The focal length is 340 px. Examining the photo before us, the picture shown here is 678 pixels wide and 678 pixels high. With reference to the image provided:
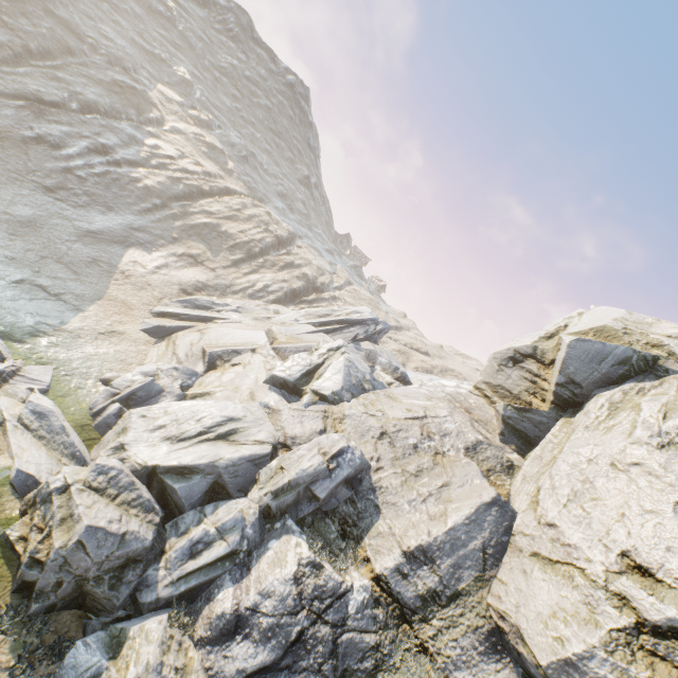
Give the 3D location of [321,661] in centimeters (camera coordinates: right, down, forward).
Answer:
(-47, 859, 903)

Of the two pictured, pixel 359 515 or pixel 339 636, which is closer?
pixel 339 636

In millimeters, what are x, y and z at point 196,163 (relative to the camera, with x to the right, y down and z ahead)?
(-17758, -21851, 42250)

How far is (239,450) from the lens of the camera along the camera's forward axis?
13.4 meters

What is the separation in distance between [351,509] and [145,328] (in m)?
17.7

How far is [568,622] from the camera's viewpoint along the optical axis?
27.4ft

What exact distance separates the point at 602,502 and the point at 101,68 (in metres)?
56.7

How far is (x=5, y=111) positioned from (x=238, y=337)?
24991 millimetres

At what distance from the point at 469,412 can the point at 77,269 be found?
25.9 metres

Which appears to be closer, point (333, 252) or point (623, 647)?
point (623, 647)

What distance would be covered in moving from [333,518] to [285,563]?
7.70ft

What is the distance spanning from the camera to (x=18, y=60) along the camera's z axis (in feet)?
95.8

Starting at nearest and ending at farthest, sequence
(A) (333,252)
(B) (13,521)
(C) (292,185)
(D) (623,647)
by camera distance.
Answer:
1. (D) (623,647)
2. (B) (13,521)
3. (A) (333,252)
4. (C) (292,185)

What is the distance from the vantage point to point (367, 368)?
20.5m

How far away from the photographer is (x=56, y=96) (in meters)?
29.8

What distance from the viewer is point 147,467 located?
11.6 meters

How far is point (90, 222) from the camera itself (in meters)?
25.9

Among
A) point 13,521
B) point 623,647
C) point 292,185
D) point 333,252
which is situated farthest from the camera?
point 292,185

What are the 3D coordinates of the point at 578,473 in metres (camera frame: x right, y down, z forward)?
(7.78, 4.35, 10.99)

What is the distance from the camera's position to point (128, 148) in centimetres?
3375

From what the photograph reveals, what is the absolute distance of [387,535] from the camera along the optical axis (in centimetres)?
1139

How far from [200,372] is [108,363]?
4.68 meters

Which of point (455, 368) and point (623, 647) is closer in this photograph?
point (623, 647)
